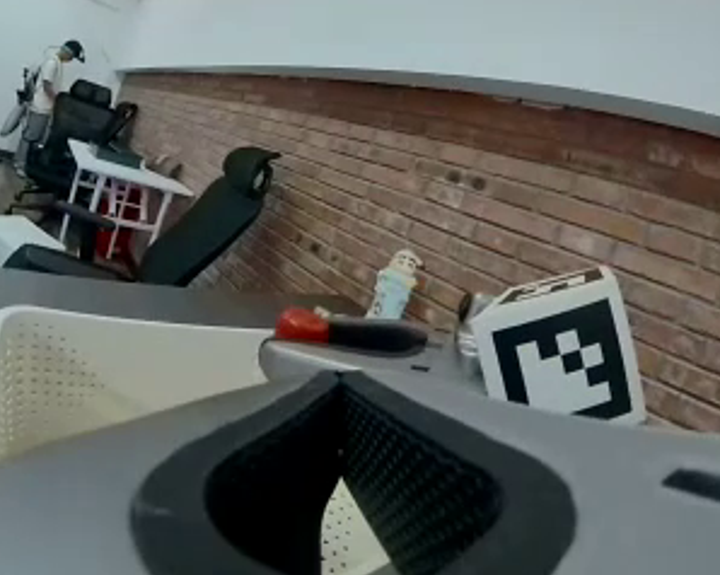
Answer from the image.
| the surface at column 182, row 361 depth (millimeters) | 341 |
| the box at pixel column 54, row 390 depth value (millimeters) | 266 |
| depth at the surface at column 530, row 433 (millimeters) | 76 |
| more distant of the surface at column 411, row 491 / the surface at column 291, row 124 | surface at column 291, row 124 |
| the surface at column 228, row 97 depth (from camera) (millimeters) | 1670 |
